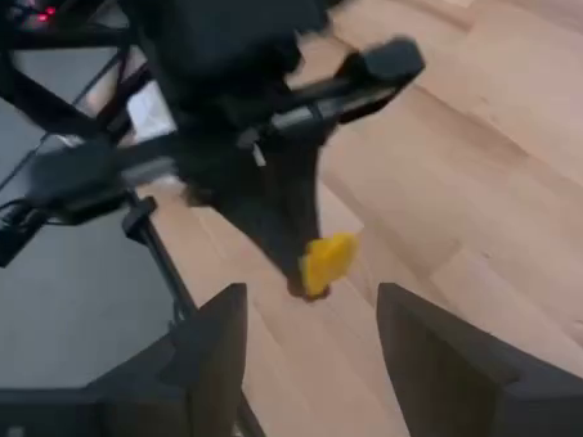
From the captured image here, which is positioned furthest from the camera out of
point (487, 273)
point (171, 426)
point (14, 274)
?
point (14, 274)

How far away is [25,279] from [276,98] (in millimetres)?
2307

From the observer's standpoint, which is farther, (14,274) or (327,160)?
(14,274)

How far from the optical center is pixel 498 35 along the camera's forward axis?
16.32 inches

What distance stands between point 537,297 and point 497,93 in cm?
19.3

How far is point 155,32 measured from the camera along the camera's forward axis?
0.167 metres

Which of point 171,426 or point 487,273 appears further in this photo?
point 487,273

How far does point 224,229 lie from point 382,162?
19.6 centimetres

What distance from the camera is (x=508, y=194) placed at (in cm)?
35.4

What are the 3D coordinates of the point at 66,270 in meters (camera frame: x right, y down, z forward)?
(-1.054, 0.244, 1.897)

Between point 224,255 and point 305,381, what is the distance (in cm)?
17.0

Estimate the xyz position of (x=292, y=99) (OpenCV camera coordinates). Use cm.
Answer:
(0.0, -5.4, 18.9)

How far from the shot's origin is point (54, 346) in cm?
174.5

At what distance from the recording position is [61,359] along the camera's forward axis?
5.576ft

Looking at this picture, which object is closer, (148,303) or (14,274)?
(148,303)

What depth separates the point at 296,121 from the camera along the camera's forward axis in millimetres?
185

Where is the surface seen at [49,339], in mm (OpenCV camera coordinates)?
(-1067, 536, 1777)

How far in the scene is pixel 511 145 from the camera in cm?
36.9

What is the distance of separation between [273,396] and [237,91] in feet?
0.987

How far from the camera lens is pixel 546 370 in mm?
63

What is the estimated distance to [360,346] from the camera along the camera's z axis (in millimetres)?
364

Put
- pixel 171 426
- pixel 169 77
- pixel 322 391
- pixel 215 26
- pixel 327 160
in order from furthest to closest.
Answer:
pixel 327 160 → pixel 322 391 → pixel 169 77 → pixel 215 26 → pixel 171 426

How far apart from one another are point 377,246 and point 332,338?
0.312 ft
